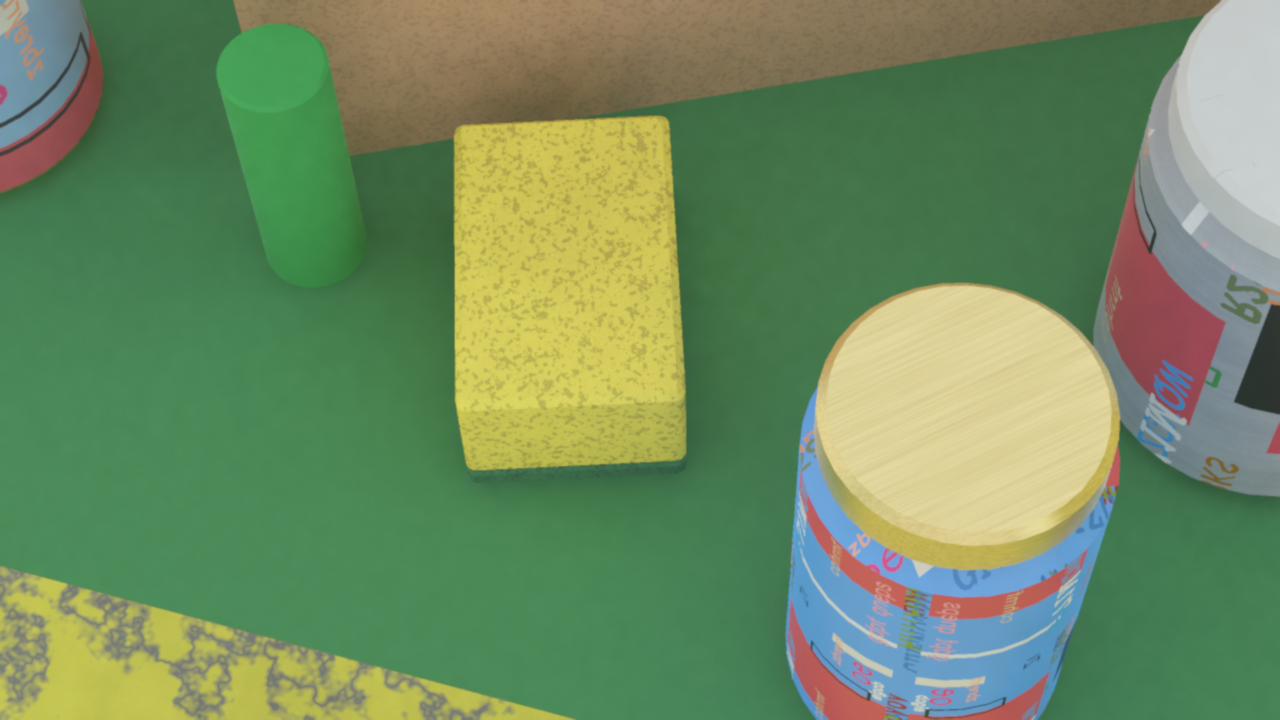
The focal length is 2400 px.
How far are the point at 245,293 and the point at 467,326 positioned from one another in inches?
3.33

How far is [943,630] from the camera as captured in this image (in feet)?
1.641

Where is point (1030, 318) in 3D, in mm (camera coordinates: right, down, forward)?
(81, -9, 496)

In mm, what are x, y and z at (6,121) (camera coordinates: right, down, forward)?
(-169, -64, 640)

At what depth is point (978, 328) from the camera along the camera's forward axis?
19.48 inches

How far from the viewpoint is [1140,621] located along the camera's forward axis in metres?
0.593

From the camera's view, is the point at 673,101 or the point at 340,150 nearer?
the point at 340,150

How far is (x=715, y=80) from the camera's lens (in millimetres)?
673

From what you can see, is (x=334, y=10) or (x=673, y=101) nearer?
(x=334, y=10)

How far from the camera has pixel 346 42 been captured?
0.629 metres

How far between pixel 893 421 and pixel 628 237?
5.54 inches

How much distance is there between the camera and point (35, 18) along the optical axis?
0.624 meters

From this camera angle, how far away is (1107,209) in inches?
25.83

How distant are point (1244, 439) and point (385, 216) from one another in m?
0.238

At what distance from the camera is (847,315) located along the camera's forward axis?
64.0cm

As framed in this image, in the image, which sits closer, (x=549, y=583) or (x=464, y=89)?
(x=549, y=583)

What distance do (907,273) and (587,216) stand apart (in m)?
0.094

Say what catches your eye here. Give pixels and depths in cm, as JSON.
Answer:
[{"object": "jar", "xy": [948, 508], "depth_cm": 47.4}]
